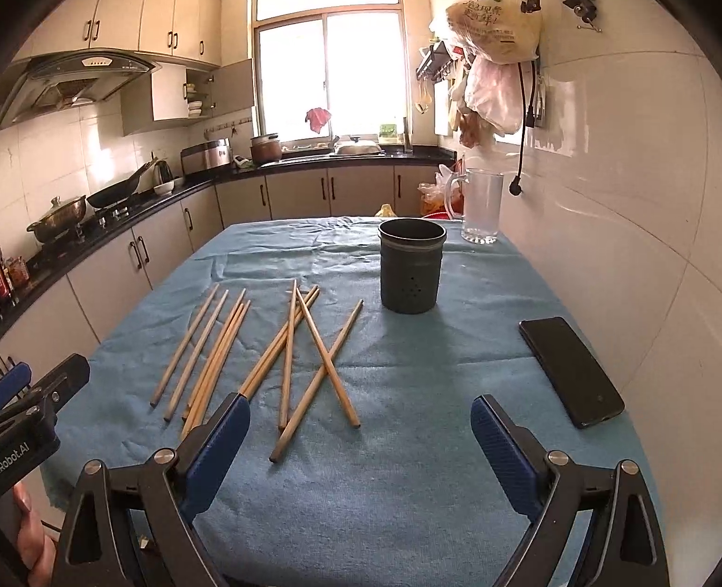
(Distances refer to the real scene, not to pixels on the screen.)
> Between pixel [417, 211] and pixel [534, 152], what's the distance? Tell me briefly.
Somewhere around 100.3 centimeters.
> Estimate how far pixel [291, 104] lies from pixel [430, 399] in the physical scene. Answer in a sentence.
They're about 229.6 centimeters apart.
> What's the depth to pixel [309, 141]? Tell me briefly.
196.7 centimeters from the camera.
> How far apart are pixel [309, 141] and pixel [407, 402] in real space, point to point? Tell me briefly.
About 218.4 centimeters apart.
